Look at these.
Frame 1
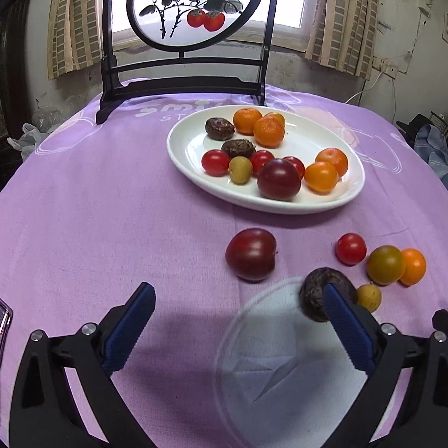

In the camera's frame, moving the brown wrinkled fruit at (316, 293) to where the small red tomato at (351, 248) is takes 0.05 m to the right, 0.03 m up and 0.03 m forward.
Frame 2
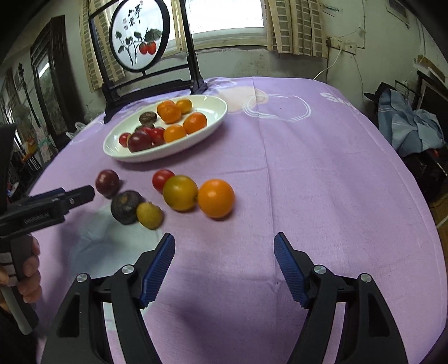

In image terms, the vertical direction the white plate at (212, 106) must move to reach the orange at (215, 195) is down.
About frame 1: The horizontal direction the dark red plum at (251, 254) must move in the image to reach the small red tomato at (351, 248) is right.
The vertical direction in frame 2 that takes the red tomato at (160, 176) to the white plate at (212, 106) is up.
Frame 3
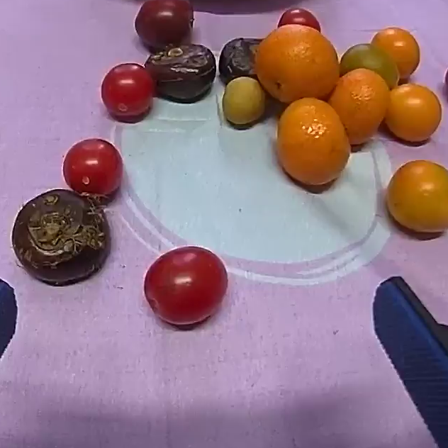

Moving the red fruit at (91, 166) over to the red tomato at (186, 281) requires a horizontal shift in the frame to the right.
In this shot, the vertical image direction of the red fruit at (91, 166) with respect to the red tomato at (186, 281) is up.
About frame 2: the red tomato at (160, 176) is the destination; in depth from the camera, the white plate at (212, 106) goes closer
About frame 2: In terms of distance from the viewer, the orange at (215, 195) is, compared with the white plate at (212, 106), closer.
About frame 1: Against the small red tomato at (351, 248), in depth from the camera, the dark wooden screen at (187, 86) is farther.
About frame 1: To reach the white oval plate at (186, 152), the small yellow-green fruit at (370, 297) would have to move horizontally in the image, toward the left.
